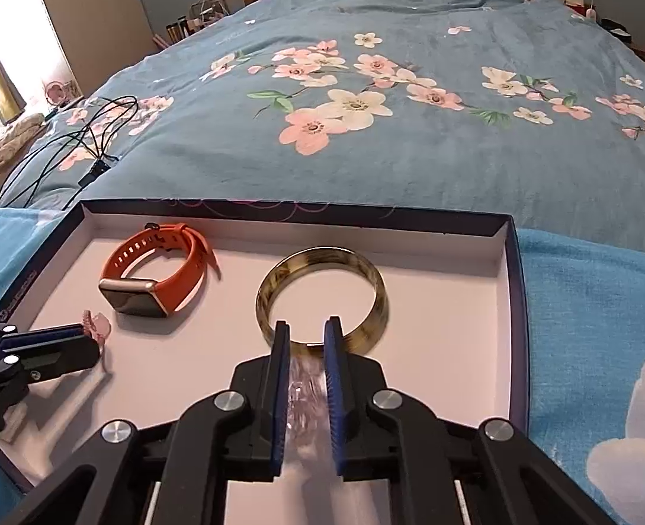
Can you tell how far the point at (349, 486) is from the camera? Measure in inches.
Around 4.7 in.
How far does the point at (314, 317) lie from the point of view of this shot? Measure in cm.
Around 17.2 cm.
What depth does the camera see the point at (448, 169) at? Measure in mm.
Around 333 mm.
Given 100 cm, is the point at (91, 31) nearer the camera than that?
No.
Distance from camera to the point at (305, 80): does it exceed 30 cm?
Yes.
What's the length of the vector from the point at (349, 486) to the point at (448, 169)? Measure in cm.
Around 29.8 cm.
